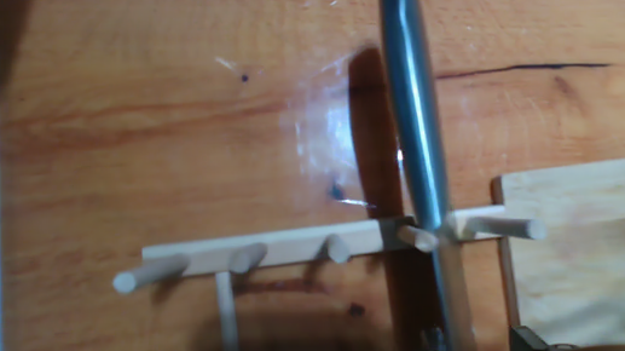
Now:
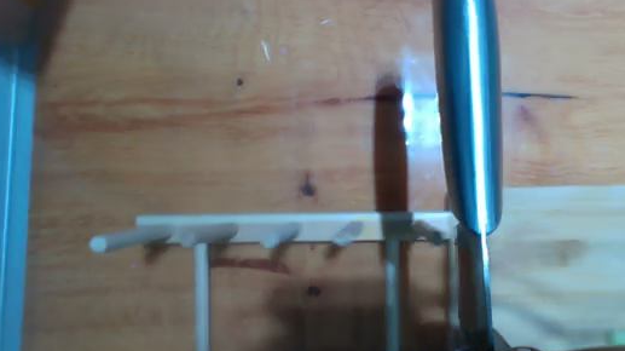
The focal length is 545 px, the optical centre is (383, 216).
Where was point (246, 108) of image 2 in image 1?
[255, 107]
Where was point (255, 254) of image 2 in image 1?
[285, 275]
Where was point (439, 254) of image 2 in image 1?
[494, 251]
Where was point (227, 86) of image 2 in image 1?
[230, 84]
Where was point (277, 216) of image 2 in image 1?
[304, 227]
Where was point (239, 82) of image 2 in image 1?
[244, 78]
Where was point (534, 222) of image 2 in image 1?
[592, 201]
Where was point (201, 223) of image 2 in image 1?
[219, 247]
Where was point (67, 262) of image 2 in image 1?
[54, 311]
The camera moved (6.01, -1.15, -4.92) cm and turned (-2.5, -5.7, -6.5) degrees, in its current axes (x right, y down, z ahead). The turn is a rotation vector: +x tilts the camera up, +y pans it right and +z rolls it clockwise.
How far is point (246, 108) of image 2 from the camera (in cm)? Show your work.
In image 1: (255, 107)
Lens distortion: small
Without the rotation = (255, 107) rotated by (2.5, 5.7, 6.5) degrees = (324, 73)
Disparity in x = 324 - 246 = 78 px
Pixels from centre = 324 - 383 = -59 px
Depth = (focal length × move right - pixels from centre × move ahead) / disparity = (545 × 6.01 - (-59) × (-4.92)) / 78 = (3275.45 - 290.28) / 78 = 2985.17 / 78 = 38.3 cm
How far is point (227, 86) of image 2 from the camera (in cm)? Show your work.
In image 1: (230, 84)
Lens distortion: small
Without the rotation = (230, 84) rotated by (2.5, 5.7, 6.5) degrees = (302, 48)
Disparity in x = 302 - 227 = 75 px
Pixels from centre = 302 - 383 = -81 px
Depth = (focal length × move right - pixels from centre × move ahead) / disparity = (545 × 6.01 - (-81) × (-4.92)) / 75 = (3275.45 - 398.52) / 75 = 2876.93 / 75 = 38.4 cm
